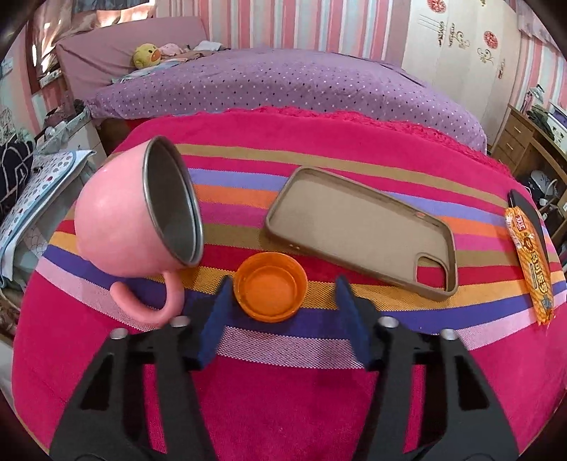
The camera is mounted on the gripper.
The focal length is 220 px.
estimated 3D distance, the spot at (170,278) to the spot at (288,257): 7 centimetres.
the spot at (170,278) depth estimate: 10 centimetres.
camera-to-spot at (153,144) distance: 9 centimetres.
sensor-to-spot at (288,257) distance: 12 centimetres.
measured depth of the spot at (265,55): 108 centimetres.
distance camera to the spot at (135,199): 8 centimetres.
